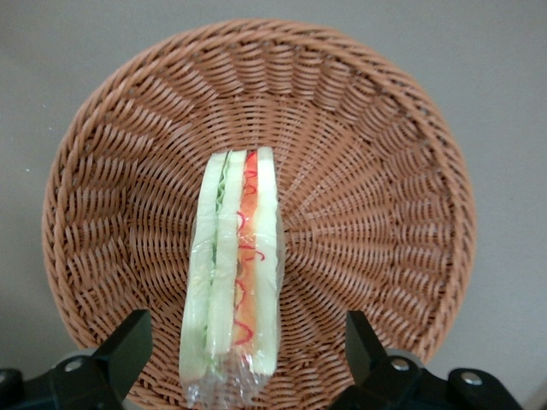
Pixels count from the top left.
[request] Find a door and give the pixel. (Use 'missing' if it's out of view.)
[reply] missing
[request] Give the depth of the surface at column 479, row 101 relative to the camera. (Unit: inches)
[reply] 10.7
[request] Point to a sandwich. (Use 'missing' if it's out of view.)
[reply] column 235, row 283
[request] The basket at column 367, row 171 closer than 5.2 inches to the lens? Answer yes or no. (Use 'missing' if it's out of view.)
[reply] No.
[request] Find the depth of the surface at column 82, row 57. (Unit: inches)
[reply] 10.0
